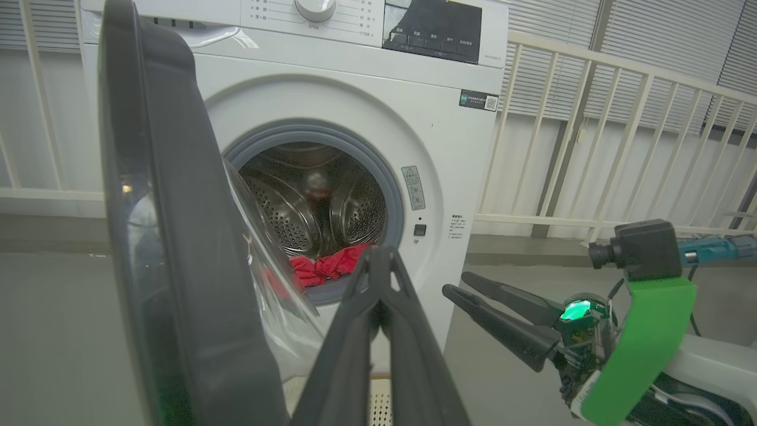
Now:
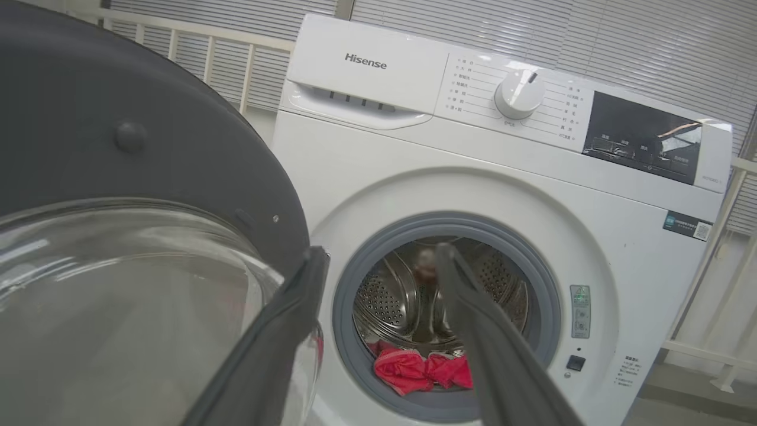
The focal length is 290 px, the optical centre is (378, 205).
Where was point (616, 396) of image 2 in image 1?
[452, 247]
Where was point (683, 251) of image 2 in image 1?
[478, 122]
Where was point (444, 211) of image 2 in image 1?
[278, 120]
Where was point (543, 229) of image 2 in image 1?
[367, 122]
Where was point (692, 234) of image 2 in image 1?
[483, 107]
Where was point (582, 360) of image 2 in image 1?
[424, 226]
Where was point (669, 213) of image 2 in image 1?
[462, 91]
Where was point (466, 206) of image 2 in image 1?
[296, 112]
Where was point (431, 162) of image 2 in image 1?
[250, 74]
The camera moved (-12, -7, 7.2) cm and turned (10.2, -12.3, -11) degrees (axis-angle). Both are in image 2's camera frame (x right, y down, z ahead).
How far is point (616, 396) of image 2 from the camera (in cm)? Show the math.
In image 1: (452, 247)
Lens distortion: too large to triangulate
Estimated depth ≈ 38.6 cm
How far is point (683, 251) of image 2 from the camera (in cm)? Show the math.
In image 1: (478, 122)
Lens distortion: too large to triangulate
Estimated depth ≈ 35.0 cm
